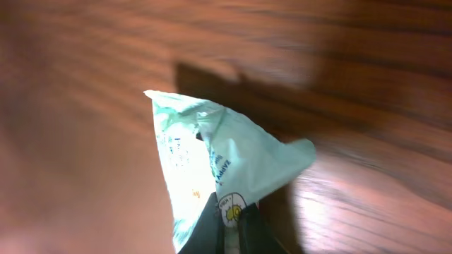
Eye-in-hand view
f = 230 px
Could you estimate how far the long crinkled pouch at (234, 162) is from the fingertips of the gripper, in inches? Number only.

1.0

